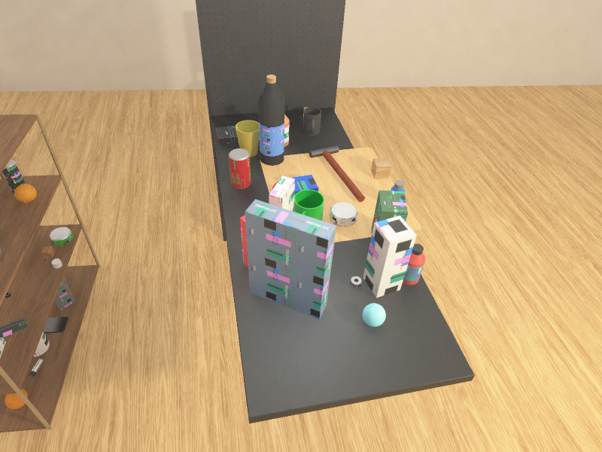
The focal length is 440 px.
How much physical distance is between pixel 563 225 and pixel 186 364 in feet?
7.113

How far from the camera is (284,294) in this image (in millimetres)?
1099

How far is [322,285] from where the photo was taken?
39.86 inches

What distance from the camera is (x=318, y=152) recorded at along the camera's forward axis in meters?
1.610

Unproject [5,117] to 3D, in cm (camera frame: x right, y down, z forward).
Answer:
(-105.4, -38.8, 157.0)

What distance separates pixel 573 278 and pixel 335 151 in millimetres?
1477

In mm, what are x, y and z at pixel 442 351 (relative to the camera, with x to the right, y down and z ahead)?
(339, 299, 1050)

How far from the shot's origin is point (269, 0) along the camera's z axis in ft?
5.132

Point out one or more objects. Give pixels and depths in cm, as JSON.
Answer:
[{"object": "hammer", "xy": [337, 169], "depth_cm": 153.7}, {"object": "block", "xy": [381, 168], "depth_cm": 151.0}, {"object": "ball", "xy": [374, 315], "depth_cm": 105.8}, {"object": "mug", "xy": [309, 202], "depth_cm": 137.9}]

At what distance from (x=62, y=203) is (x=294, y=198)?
5.808 ft

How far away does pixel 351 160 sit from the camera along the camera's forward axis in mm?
1620

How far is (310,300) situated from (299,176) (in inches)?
21.46

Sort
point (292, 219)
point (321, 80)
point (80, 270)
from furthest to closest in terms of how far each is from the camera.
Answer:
point (80, 270)
point (321, 80)
point (292, 219)

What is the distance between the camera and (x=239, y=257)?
124.8 centimetres

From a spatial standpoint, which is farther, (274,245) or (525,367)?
(525,367)

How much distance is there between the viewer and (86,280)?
2.072 m

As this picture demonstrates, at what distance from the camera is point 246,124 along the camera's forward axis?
5.242ft

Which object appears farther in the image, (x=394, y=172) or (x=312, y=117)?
(x=394, y=172)
